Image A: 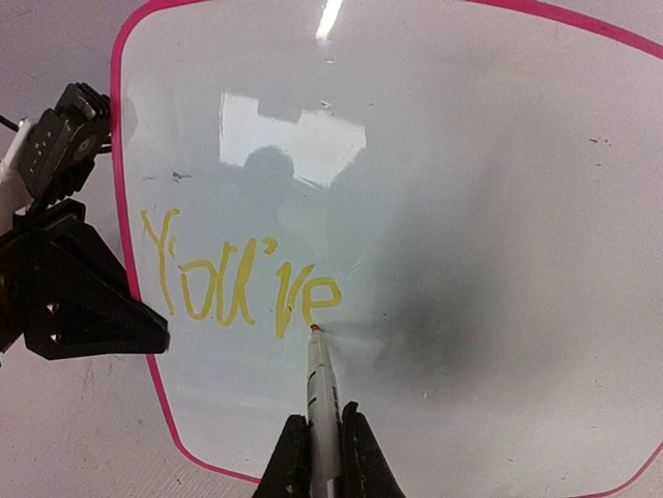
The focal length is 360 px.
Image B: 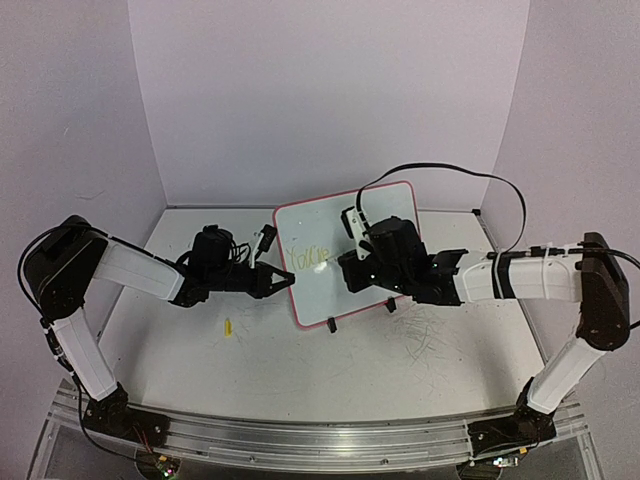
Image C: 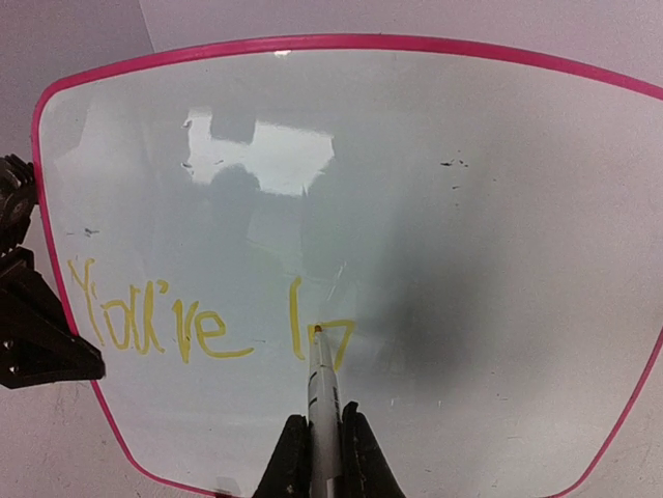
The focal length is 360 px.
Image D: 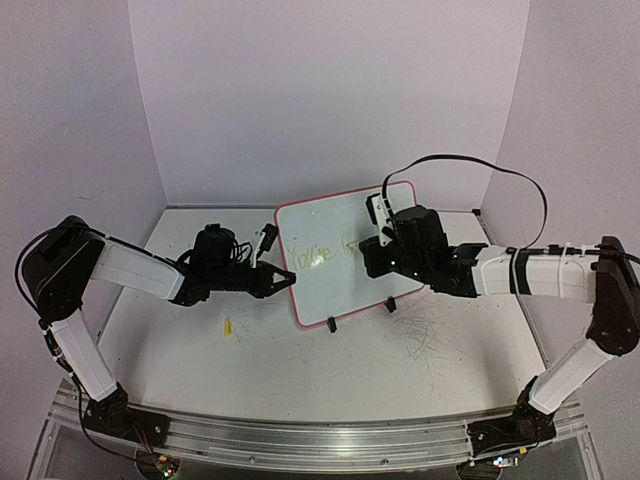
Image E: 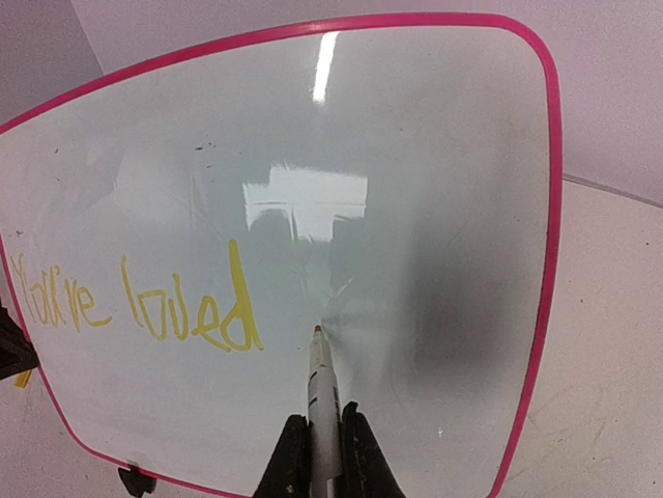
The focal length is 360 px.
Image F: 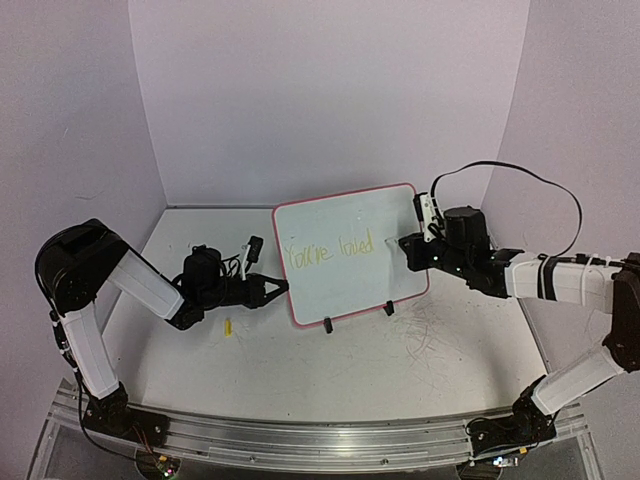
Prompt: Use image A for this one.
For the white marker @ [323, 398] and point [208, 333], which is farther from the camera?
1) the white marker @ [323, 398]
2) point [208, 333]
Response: 2

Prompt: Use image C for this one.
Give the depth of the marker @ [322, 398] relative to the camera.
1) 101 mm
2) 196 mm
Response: 1

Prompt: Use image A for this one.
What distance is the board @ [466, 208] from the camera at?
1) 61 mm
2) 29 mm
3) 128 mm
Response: 3

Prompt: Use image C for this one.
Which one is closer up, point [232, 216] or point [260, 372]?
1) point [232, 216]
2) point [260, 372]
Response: 1

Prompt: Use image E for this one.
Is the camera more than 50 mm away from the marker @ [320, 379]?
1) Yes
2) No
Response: 1

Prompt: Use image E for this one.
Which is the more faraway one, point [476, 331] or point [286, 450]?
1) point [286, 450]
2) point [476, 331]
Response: 2

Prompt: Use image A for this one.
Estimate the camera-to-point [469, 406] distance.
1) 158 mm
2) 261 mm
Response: 1

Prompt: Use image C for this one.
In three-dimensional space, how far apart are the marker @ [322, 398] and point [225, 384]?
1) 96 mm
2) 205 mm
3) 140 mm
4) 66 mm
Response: 1

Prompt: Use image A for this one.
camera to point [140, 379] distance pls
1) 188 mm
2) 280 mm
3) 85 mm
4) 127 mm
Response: 2

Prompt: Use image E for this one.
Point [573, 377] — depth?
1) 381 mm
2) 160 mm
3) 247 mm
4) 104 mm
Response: 3

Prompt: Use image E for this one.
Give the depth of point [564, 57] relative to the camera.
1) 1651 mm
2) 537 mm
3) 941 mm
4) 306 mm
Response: 4

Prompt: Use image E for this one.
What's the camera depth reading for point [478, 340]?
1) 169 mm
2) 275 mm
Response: 1

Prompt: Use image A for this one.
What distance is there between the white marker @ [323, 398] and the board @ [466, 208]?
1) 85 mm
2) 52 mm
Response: 1

